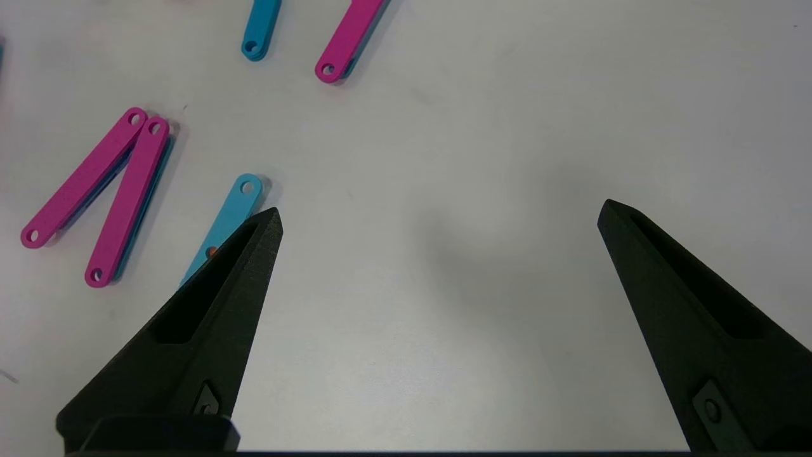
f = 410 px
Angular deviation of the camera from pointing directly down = 14°
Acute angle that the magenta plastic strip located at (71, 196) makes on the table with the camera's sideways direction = 50°
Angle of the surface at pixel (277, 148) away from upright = 90°
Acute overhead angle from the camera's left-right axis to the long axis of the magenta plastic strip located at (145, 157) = 72°
